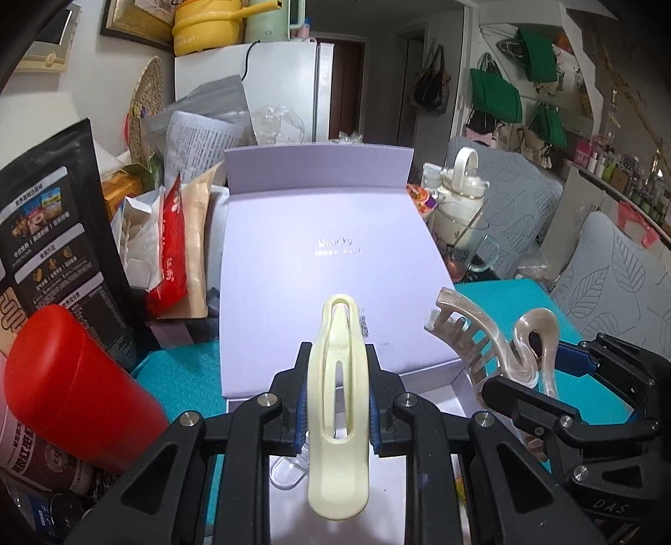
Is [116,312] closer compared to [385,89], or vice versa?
[116,312]

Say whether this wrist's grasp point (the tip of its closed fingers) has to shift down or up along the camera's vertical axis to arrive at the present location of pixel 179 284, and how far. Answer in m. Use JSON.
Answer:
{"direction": "up", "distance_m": 0.034}

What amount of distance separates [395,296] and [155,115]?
46.6cm

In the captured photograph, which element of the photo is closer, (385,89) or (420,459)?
(420,459)

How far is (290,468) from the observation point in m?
0.175

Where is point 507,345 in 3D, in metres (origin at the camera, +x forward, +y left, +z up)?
(0.109, -0.091, -0.032)

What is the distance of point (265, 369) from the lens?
0.182 m

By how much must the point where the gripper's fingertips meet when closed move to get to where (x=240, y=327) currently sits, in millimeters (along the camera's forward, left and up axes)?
(66, 75, -1)

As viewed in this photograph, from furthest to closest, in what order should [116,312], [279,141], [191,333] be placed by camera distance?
[279,141] → [191,333] → [116,312]

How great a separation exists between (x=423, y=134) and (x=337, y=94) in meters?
1.811

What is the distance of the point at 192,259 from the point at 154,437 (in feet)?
0.569

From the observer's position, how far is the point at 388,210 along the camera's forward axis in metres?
0.284

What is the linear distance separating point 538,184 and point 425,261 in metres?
0.549

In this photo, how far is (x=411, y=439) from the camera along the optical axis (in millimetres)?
65

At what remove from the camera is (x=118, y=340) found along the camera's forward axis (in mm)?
185

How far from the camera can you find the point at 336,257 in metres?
0.241

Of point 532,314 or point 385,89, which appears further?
point 385,89

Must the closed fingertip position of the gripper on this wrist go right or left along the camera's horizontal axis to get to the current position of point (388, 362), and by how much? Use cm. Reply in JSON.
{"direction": "right", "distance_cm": 4.4}

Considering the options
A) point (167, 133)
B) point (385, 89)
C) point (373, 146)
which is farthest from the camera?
point (385, 89)

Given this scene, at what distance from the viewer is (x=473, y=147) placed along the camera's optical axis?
0.674 m

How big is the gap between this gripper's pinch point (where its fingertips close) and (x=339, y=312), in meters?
0.021

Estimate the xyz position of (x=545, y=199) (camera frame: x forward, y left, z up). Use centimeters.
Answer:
(44.6, -52.0, 20.6)

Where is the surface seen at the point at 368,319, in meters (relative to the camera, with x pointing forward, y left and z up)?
(0.213, -0.028, -0.030)

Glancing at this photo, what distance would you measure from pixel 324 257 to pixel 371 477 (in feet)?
0.675

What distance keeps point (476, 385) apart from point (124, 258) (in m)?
0.318

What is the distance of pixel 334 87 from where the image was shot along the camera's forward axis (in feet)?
9.237

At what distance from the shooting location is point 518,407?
0.082m
